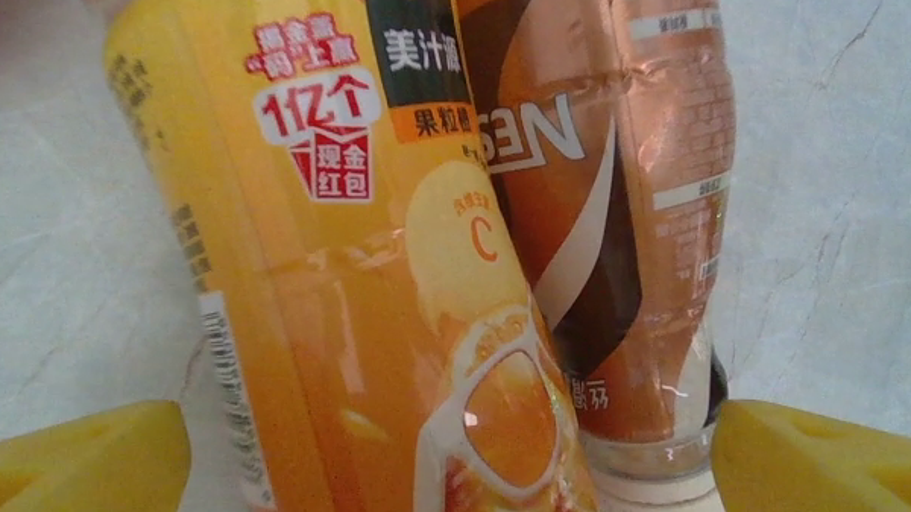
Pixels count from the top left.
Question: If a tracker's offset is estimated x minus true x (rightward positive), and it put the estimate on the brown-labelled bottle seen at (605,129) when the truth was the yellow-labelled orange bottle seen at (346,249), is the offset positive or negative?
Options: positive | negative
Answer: positive

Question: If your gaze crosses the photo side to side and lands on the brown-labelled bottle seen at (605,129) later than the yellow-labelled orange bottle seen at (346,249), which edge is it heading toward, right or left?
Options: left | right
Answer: right

